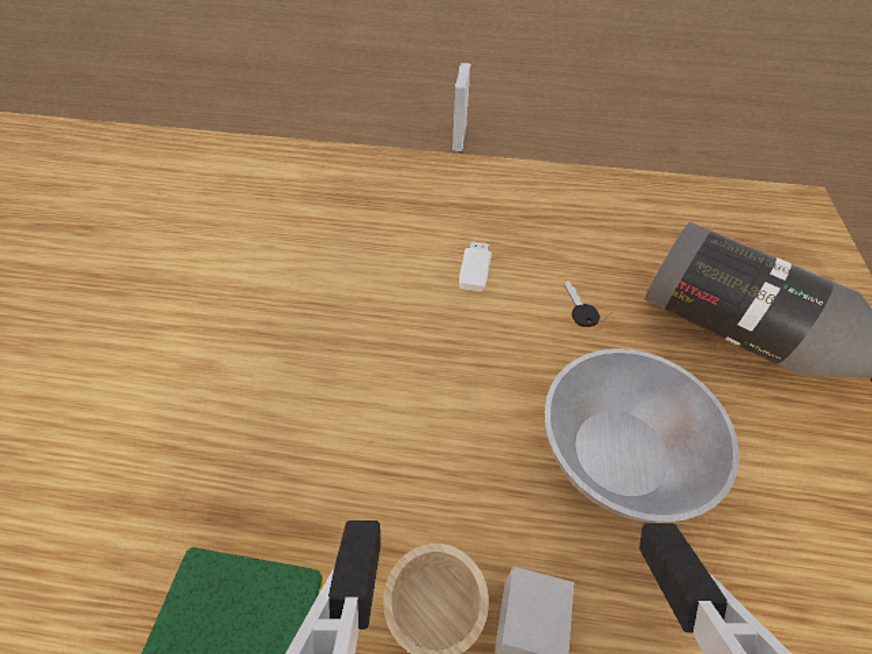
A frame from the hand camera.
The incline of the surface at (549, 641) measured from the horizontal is 0 degrees.
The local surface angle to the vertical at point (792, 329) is 29 degrees.
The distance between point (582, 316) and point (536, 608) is 203 millimetres.
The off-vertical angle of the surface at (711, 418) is 17 degrees.
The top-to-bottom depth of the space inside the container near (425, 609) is 18 millimetres.
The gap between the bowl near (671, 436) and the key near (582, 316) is 53 millimetres.
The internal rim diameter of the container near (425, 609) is 41 millimetres.
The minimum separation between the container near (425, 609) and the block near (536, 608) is 7 millimetres.
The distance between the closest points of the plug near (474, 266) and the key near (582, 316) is 59 millimetres.
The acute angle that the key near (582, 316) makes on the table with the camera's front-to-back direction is 15 degrees.
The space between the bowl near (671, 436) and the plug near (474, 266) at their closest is 102 millimetres.
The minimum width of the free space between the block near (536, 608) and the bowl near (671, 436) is 40 millimetres.
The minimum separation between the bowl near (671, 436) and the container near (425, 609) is 64 millimetres.
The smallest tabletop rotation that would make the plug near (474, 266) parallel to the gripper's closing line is 80 degrees.
